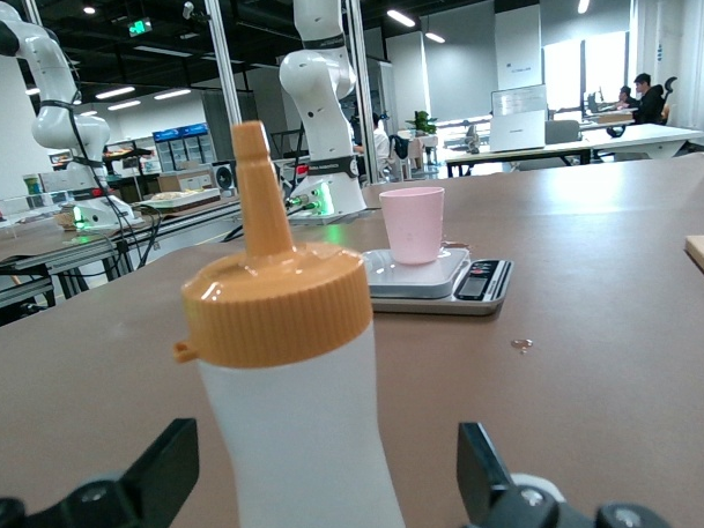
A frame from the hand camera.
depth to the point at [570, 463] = 247 millimeters
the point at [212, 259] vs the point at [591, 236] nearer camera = The point at [591, 236]
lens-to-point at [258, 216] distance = 122 millimeters
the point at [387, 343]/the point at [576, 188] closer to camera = The point at [387, 343]
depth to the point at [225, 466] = 288 millimeters
